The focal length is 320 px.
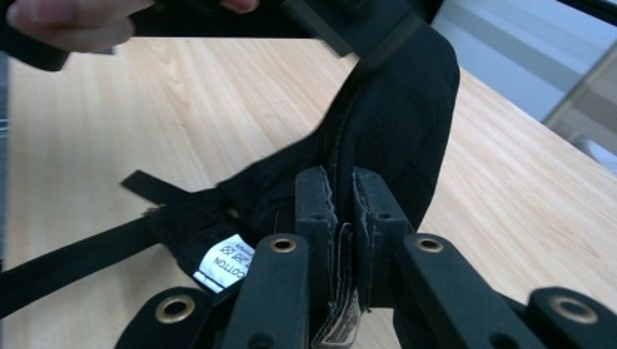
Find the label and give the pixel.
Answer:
[224,265]

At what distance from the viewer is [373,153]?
5.11 inches

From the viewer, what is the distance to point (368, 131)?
12.4 cm

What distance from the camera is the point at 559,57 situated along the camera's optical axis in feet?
3.765

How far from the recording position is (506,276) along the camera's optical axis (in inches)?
9.71

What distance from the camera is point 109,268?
18.1cm

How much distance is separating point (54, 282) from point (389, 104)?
18.2 centimetres

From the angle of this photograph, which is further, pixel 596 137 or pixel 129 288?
pixel 596 137

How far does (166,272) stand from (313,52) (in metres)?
0.357

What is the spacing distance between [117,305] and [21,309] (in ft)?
0.137

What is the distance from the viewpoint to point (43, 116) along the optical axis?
250mm

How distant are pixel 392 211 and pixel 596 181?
0.449 meters

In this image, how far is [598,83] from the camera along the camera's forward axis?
1095 mm

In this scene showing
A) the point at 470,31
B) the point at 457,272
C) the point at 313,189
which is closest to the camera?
the point at 457,272

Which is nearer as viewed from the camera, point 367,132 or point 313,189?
point 313,189

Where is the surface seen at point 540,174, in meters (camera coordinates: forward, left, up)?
(0.367, -0.266, 0.000)

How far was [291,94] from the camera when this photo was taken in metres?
0.356

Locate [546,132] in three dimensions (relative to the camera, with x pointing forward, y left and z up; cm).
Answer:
(45.2, -33.6, 5.9)
